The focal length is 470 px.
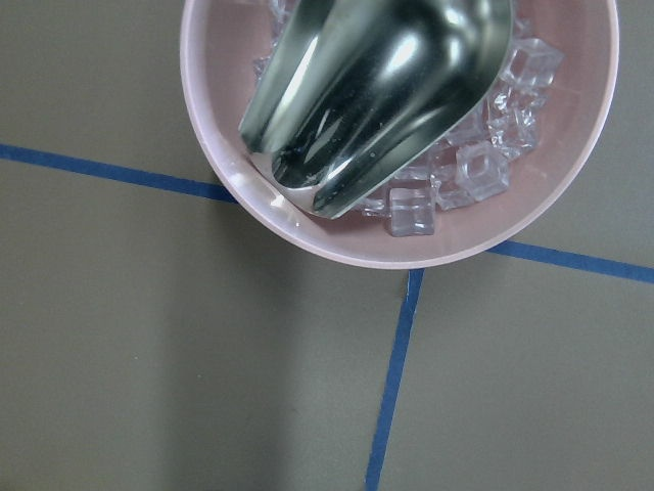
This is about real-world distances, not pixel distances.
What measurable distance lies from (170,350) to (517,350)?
24.0cm

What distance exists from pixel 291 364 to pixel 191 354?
0.232 ft

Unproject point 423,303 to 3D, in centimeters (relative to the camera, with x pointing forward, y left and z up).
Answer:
(32.1, -6.5, -4.0)

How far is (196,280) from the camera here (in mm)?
327

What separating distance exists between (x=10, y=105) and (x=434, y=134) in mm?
289

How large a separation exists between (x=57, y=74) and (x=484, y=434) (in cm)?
38.2

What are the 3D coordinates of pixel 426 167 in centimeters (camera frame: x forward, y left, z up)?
(26.7, -5.6, 4.3)

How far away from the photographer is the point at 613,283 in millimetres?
315

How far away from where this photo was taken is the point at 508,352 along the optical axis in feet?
1.05

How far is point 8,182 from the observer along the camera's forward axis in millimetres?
328

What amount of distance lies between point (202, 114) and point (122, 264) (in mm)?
152

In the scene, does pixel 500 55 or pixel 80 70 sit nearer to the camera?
pixel 500 55

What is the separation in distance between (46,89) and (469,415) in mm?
366

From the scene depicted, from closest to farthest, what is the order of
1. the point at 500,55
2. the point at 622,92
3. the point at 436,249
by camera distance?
the point at 500,55, the point at 436,249, the point at 622,92

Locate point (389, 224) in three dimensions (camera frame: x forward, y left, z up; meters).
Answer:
(0.269, -0.035, 0.011)

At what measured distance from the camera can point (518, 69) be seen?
25.5 cm

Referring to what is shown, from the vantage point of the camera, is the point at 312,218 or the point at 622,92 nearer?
the point at 312,218

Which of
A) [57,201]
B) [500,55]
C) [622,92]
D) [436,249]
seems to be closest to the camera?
[500,55]

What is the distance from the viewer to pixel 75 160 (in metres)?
0.32

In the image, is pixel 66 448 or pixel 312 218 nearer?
pixel 312 218

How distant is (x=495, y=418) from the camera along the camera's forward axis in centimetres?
32.5

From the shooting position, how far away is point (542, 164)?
0.24 metres

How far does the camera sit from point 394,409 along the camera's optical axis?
0.33m
